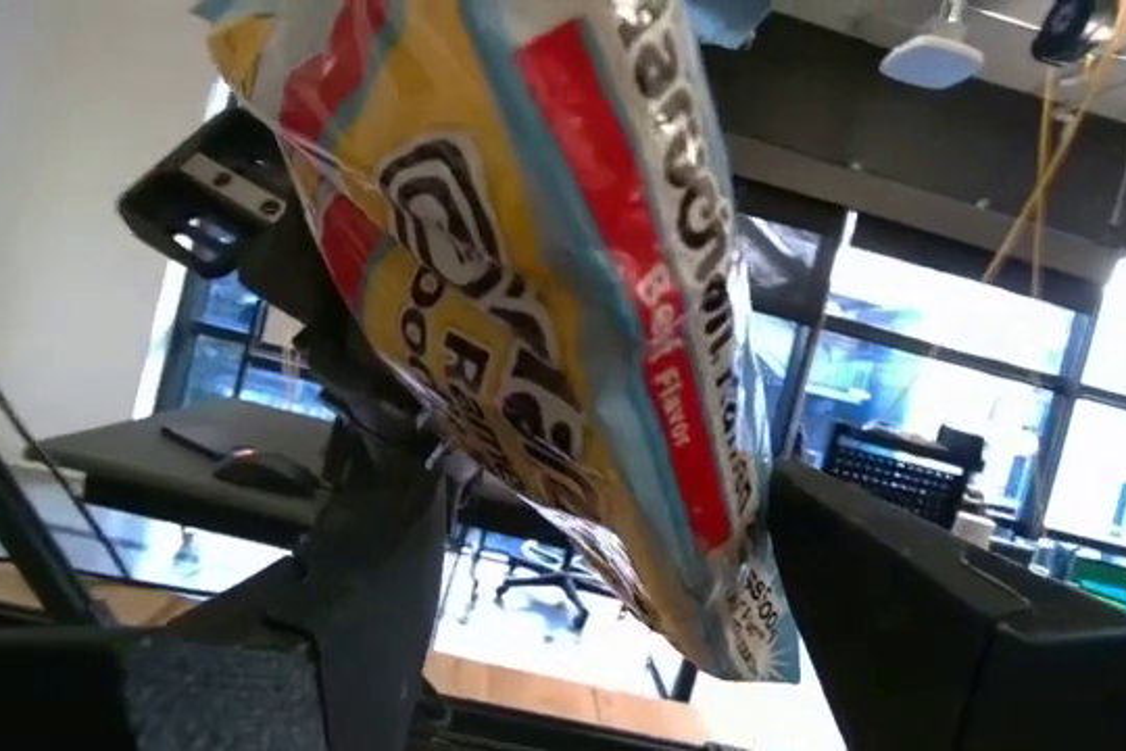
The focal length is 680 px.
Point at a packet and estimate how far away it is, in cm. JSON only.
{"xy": [555, 313], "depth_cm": 7.2}
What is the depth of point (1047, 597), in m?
0.064
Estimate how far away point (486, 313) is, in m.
0.076
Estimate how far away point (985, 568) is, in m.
0.070
